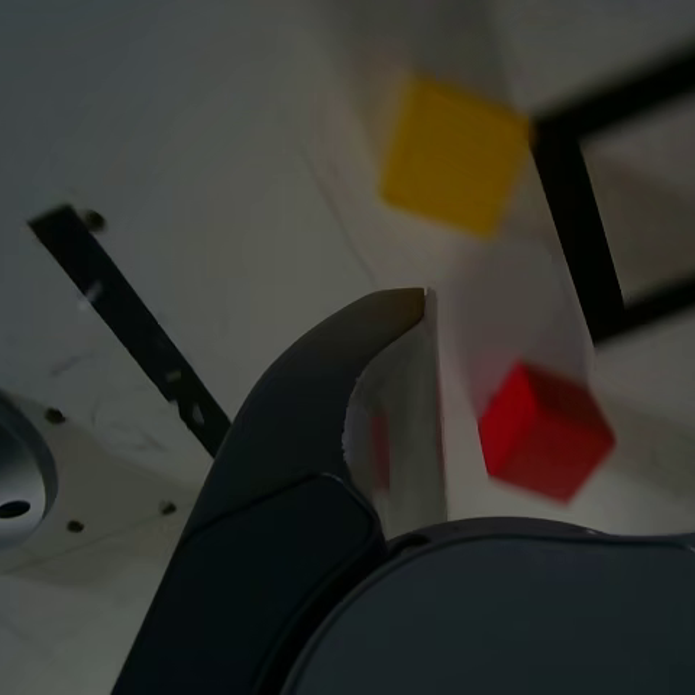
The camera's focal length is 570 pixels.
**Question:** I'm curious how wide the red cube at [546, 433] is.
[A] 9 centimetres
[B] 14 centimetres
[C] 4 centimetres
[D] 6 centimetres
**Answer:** D

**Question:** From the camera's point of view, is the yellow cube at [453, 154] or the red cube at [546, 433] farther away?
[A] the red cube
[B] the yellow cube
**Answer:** A

